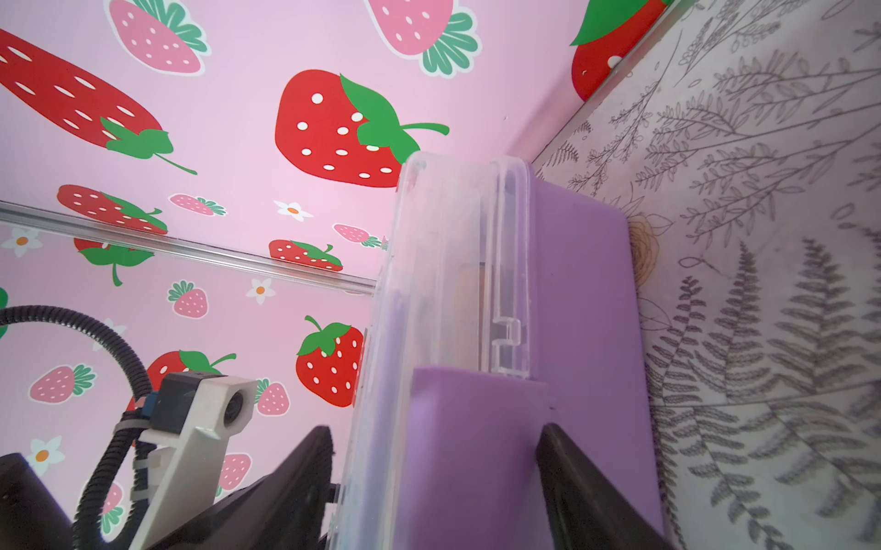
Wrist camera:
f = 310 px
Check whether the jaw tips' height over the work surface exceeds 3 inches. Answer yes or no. yes
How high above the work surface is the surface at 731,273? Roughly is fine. It's 0 inches up.
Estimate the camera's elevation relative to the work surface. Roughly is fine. The camera is at 5 inches.
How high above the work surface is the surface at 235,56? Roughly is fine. Its height is 11 inches.
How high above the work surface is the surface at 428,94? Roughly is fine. Its height is 4 inches.
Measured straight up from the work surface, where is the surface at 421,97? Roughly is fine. Its height is 5 inches.
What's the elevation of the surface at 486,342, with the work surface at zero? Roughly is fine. It's 3 inches up.
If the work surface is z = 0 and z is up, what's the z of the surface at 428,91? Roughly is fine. It's 4 inches up.
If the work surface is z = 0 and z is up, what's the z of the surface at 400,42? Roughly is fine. Its height is 6 inches.
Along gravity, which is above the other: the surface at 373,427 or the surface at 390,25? It's the surface at 390,25.
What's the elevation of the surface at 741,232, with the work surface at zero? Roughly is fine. It's 0 inches up.
